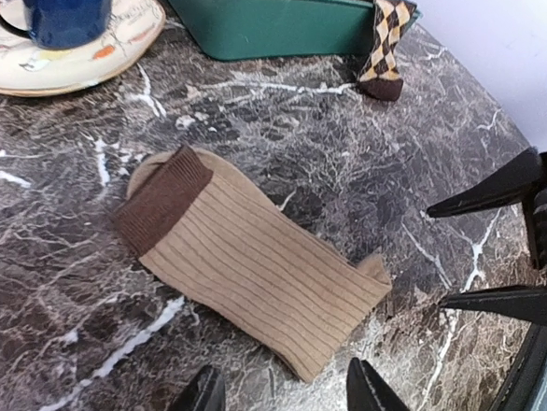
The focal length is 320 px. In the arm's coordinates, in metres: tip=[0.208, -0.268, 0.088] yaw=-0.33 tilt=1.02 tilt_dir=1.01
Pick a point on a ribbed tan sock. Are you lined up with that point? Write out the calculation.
Ribbed tan sock: pixel (203, 227)
Spot straight below the gripper: (235, 381)
Error right in the picture ≈ -0.025 m
Error up in the picture ≈ 0.085 m
Picture right, in the arm's axes = (cos(yaw), sin(yaw)) = (cos(-0.33), sin(-0.33)) = (0.946, -0.324)
Picture up, in the arm's axes = (-sin(yaw), cos(yaw)) = (0.324, 0.946)
Move = error right · picture right + error up · picture up = -0.025 · (0.946, -0.324) + 0.085 · (0.324, 0.946) = (0.004, 0.089) m
Target = tip + move = (0.208, -0.268) + (0.004, 0.089) = (0.212, -0.179) m
Length of the move = √(0.004² + 0.089²) = 0.089 m
Lined up (within 0.02 m)? 0.089 ≥ 0.02, so no
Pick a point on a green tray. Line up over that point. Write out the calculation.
Green tray: pixel (237, 20)
Spot straight below the gripper: (235, 381)
Error right in the picture ≈ -0.030 m
Error up in the picture ≈ 0.254 m
Picture right, in the arm's axes = (cos(yaw), sin(yaw)) = (cos(-0.33), sin(-0.33)) = (0.946, -0.324)
Picture up, in the arm's axes = (-sin(yaw), cos(yaw)) = (0.324, 0.946)
Move = error right · picture right + error up · picture up = -0.030 · (0.946, -0.324) + 0.254 · (0.324, 0.946) = (0.054, 0.250) m
Target = tip + move = (0.208, -0.268) + (0.054, 0.250) = (0.262, -0.018) m
Length of the move = √(0.054² + 0.250²) = 0.256 m
Lined up before the move (within 0.02 m)? 0.256 ≥ 0.02, so no
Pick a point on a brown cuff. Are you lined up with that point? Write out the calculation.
Brown cuff: pixel (144, 219)
Spot straight below the gripper: (235, 381)
Error right in the picture ≈ -0.059 m
Error up in the picture ≈ 0.080 m
Picture right, in the arm's axes = (cos(yaw), sin(yaw)) = (cos(-0.33), sin(-0.33)) = (0.946, -0.324)
Picture up, in the arm's axes = (-sin(yaw), cos(yaw)) = (0.324, 0.946)
Move = error right · picture right + error up · picture up = -0.059 · (0.946, -0.324) + 0.080 · (0.324, 0.946) = (-0.030, 0.095) m
Target = tip + move = (0.208, -0.268) + (-0.030, 0.095) = (0.178, -0.173) m
Length of the move = √((-0.030)² + 0.095²) = 0.100 m
Lined up (within 0.02 m)? 0.100 ≥ 0.02, so no
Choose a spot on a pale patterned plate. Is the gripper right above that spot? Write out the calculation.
Pale patterned plate: pixel (21, 70)
Spot straight below the gripper: (235, 381)
Error right in the picture ≈ -0.204 m
Error up in the picture ≈ 0.194 m
Picture right, in the arm's axes = (cos(yaw), sin(yaw)) = (cos(-0.33), sin(-0.33)) = (0.946, -0.324)
Picture up, in the arm's axes = (-sin(yaw), cos(yaw)) = (0.324, 0.946)
Move = error right · picture right + error up · picture up = -0.204 · (0.946, -0.324) + 0.194 · (0.324, 0.946) = (-0.130, 0.250) m
Target = tip + move = (0.208, -0.268) + (-0.130, 0.250) = (0.078, -0.018) m
Length of the move = √((-0.130)² + 0.250²) = 0.282 m
Lined up (within 0.02 m)? 0.282 ≥ 0.02, so no
